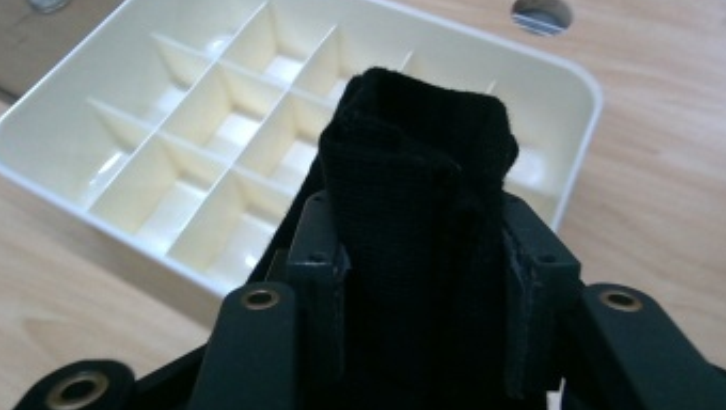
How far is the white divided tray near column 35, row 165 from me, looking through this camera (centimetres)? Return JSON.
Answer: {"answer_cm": 27.6}
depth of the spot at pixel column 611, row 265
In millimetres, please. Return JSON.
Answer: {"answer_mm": 282}
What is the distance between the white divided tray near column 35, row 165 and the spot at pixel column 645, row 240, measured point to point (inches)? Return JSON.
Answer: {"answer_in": 14.8}
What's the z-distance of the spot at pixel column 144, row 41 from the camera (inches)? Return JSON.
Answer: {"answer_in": 12.4}
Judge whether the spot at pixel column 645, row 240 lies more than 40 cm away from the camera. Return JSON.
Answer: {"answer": false}
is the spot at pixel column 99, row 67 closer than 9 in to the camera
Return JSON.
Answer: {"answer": false}
